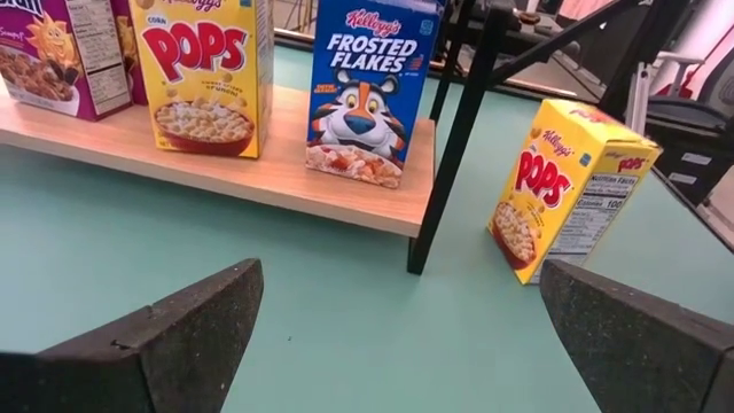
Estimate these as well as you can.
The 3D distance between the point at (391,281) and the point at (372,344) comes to 5.3 cm.
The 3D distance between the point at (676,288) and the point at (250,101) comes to 36.0 cm.
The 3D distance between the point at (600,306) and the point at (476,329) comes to 16.2 cm.
